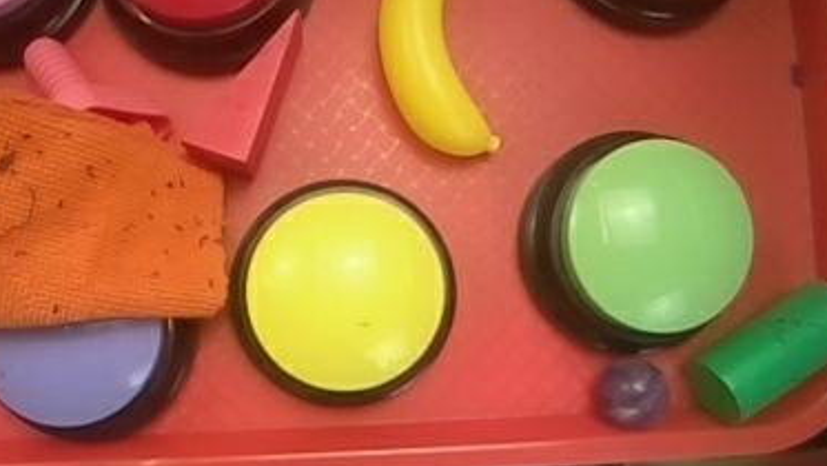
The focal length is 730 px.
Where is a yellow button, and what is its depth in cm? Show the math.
Pixel: (344, 287)
Edges: (342, 185), (342, 404)
Size in the image = 404 - 185 = 219 px
Real size ≈ 8.1 cm
Depth = focal length * real size / size in the image = 730 * 8.1 / 219 = 27.0 cm
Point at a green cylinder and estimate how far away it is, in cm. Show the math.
Pixel: (777, 351)
Edges: (755, 318), (799, 385)
Size in the image = sqrt((799 - 755)^2 + (385 - 318)^2) = 80 px
Real size ≈ 3.0 cm
Depth = focal length * real size / size in the image = 730 * 3.0 / 80 = 27.4 cm
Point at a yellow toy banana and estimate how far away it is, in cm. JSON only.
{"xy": [431, 43], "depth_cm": 27.4}
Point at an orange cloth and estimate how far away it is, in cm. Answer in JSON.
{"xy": [78, 216], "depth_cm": 23.7}
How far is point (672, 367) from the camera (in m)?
0.293
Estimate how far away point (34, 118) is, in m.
0.220
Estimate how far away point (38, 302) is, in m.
0.235
